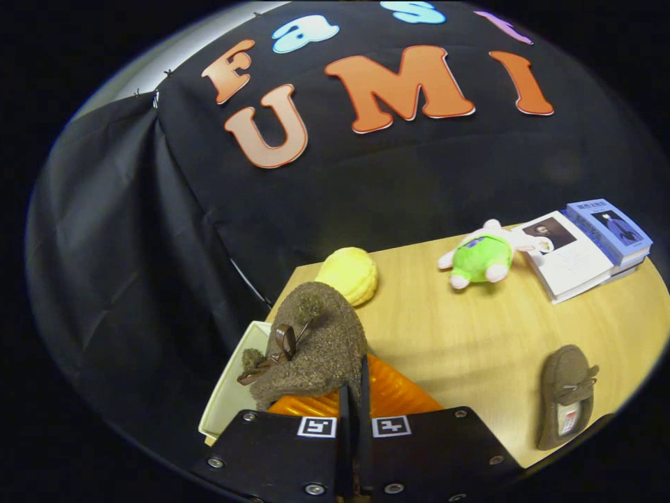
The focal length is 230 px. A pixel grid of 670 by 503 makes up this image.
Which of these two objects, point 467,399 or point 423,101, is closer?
point 467,399

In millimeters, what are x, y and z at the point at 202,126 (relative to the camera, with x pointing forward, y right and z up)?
(640, -527, 552)

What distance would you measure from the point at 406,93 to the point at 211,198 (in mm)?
805

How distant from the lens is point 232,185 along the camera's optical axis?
771 millimetres

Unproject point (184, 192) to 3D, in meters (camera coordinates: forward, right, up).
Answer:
(0.753, -0.614, 0.277)

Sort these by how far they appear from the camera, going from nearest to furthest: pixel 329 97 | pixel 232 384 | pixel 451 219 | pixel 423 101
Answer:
1. pixel 232 384
2. pixel 423 101
3. pixel 329 97
4. pixel 451 219

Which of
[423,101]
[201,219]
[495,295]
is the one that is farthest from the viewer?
[201,219]

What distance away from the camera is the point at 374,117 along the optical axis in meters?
0.519

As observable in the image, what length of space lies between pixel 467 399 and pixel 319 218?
2.324 feet

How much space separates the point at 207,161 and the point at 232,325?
0.755m

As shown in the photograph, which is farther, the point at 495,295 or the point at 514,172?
the point at 514,172

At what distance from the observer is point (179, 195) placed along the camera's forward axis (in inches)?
28.98

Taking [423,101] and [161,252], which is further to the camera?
[161,252]

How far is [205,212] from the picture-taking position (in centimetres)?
83.6

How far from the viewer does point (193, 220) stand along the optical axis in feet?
2.565

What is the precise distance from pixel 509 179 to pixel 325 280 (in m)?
0.611

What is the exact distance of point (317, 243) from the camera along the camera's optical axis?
0.835m

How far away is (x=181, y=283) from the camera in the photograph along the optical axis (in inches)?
27.81

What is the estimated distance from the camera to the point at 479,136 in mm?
454

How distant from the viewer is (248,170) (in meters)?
0.724

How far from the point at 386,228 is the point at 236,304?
0.690 meters

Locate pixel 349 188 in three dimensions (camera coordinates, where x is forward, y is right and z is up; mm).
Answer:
(678, 41, 220)

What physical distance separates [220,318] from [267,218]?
0.496 metres
